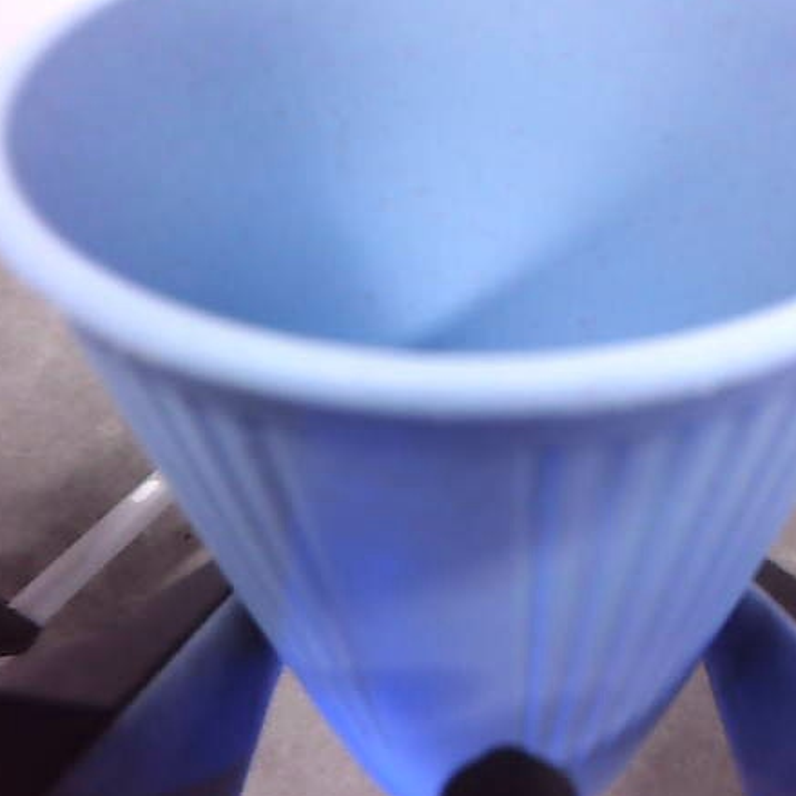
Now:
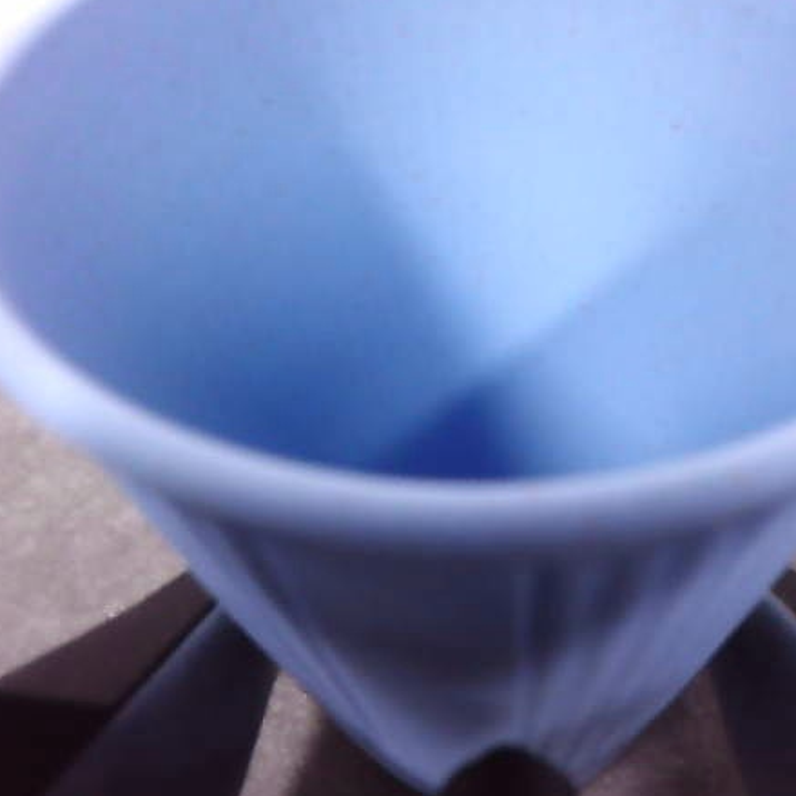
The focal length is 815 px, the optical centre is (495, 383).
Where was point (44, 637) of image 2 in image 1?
out of view
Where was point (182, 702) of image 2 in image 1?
on the gripper
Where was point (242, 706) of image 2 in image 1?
on the gripper
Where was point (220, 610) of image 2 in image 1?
on the gripper
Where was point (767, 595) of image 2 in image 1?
on the gripper
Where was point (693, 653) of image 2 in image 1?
on the gripper
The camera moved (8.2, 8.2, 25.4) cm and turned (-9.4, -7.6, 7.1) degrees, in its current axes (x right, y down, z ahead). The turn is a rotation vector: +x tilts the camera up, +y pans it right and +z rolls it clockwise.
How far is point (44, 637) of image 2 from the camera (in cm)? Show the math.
Match in image 1: out of view, so can't triangulate
Estimated depth ≈ 14.0 cm
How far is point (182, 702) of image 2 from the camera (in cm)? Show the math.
Match in image 1: it moves with the camera, so can't triangulate
Estimated depth ≈ 8.0 cm
